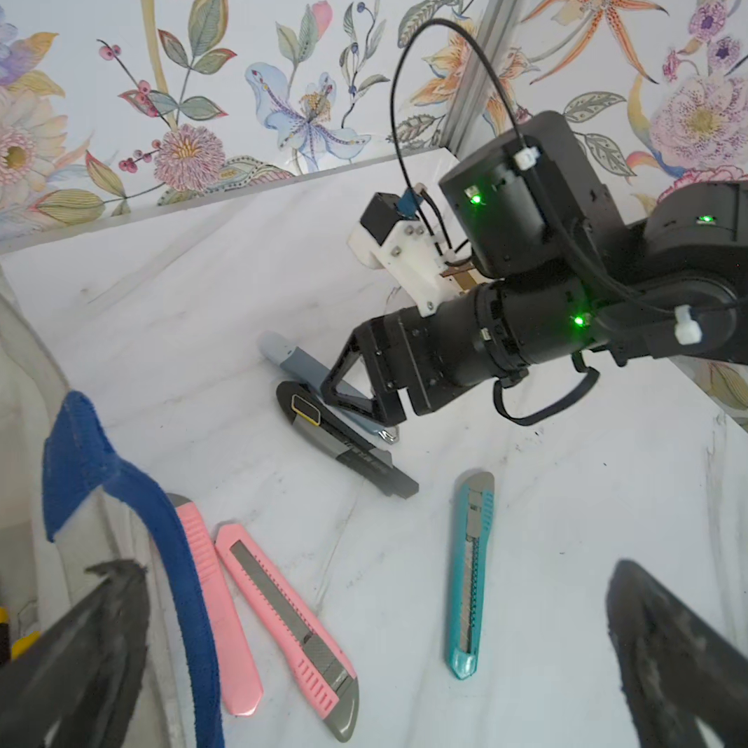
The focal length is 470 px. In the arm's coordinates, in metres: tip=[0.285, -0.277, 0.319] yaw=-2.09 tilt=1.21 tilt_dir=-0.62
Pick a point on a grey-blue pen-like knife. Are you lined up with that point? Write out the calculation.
Grey-blue pen-like knife: at (282, 353)
Where the gripper would land if lowered vertically: (266, 714)
Gap right in the picture ≈ -0.027 m, ignoring height (the point only appears right of the landing spot because of the viewpoint)
Gap up in the picture ≈ 0.271 m
Picture right, in the arm's axes = (cos(yaw), sin(yaw)) = (cos(-2.09), sin(-2.09)) = (-0.496, -0.868)
Picture up, in the arm's axes = (-sin(yaw), cos(yaw)) = (0.868, -0.496)
Move = gap right * picture right + gap up * picture up = -0.027 * (-0.496, -0.868) + 0.271 * (0.868, -0.496) = (0.249, -0.111) m
Goal = tip + move = (0.285, -0.277) + (0.249, -0.111) = (0.534, -0.388) m
Length of the move = sqrt(0.249^2 + (-0.111)^2) = 0.273 m
Lined up (within 0.02 m)? 0.273 >= 0.02, so no
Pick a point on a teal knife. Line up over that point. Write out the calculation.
Teal knife: at (473, 510)
Where the gripper would land if lowered vertically: (266, 714)
Gap right in the picture ≈ 0.162 m
Gap up in the picture ≈ 0.138 m
Picture right, in the arm's axes = (cos(yaw), sin(yaw)) = (cos(-2.09), sin(-2.09)) = (-0.496, -0.868)
Picture up, in the arm's axes = (-sin(yaw), cos(yaw)) = (0.868, -0.496)
Move = gap right * picture right + gap up * picture up = 0.162 * (-0.496, -0.868) + 0.138 * (0.868, -0.496) = (0.039, -0.209) m
Goal = tip + move = (0.285, -0.277) + (0.039, -0.209) = (0.324, -0.486) m
Length of the move = sqrt(0.039^2 + (-0.209)^2) = 0.213 m
Already lined up (within 0.02 m)? 0.213 >= 0.02, so no
